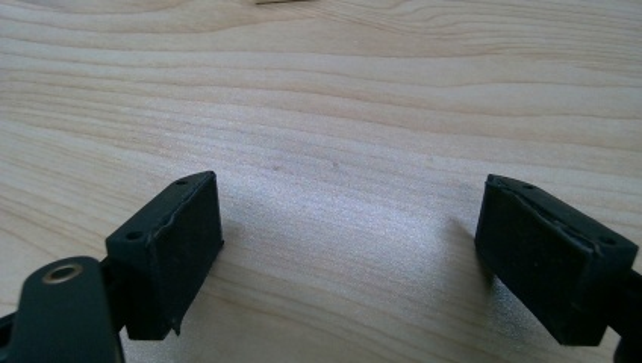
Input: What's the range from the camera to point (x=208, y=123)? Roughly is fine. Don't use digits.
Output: twelve centimetres
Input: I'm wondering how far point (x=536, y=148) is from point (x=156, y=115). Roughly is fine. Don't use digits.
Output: fourteen centimetres
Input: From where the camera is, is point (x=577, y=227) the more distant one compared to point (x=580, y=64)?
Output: no
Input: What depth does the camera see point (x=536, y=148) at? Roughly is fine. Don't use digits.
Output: twelve centimetres
